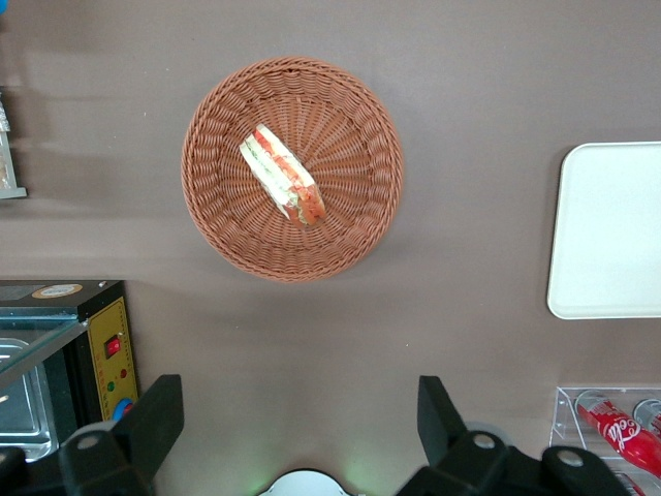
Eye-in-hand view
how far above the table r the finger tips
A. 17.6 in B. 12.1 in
A

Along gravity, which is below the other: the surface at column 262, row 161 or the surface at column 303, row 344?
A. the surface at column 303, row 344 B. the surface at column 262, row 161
A

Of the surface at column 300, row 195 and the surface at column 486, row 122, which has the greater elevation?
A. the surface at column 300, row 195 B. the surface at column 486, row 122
A

